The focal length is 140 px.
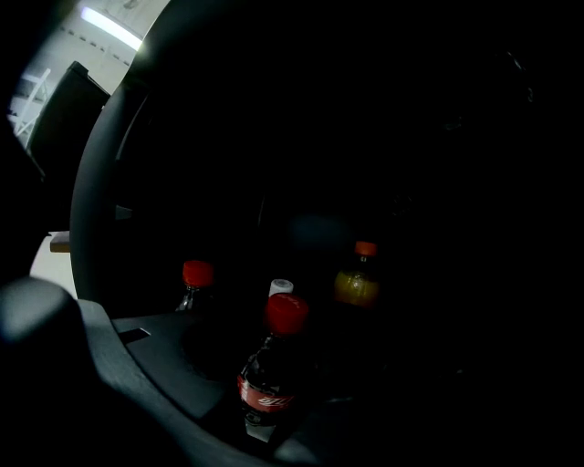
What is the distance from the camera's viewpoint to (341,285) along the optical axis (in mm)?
173

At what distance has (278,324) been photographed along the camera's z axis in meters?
0.09

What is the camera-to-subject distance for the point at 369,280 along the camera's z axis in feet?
0.53

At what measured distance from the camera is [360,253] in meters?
0.17

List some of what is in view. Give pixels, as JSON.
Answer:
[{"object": "soda bottle", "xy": [269, 374]}]

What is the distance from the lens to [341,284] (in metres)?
0.17

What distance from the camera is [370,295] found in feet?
0.52

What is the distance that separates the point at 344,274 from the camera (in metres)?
0.18
